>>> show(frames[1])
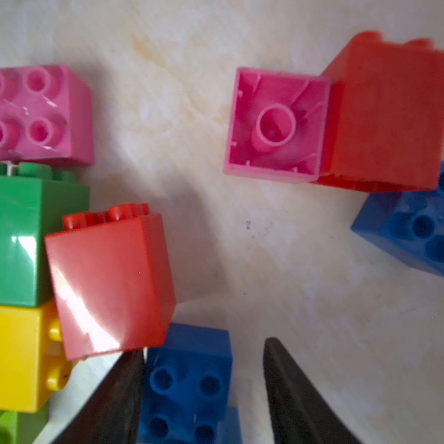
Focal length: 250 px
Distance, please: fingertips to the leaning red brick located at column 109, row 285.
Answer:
About 45 mm
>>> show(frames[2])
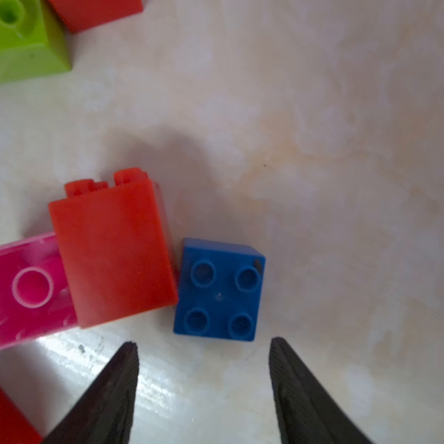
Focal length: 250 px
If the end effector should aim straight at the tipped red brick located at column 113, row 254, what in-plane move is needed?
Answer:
Left by 30 mm, then up by 41 mm
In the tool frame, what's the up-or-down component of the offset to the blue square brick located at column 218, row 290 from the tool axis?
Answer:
Up by 20 mm
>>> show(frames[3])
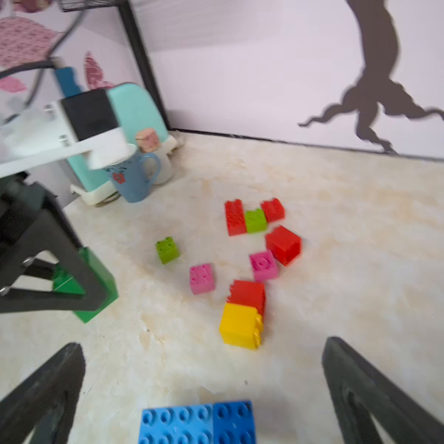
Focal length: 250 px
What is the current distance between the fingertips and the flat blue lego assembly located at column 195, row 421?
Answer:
About 152 mm
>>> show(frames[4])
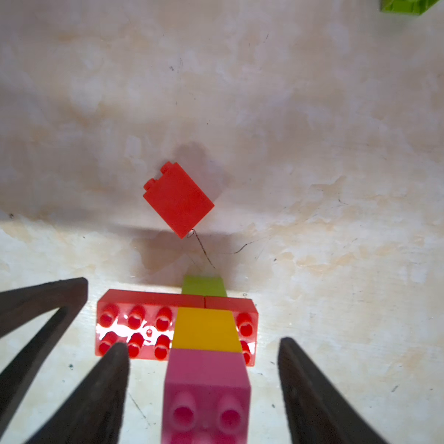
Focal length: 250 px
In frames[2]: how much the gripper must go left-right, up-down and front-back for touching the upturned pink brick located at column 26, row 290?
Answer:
Left by 63 mm, then up by 26 mm, then forward by 5 mm
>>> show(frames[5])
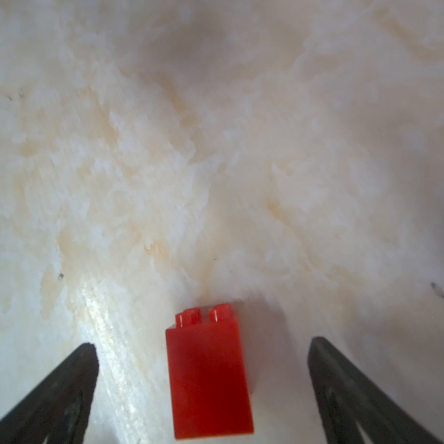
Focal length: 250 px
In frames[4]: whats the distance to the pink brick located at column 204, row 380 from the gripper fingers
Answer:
About 8 mm
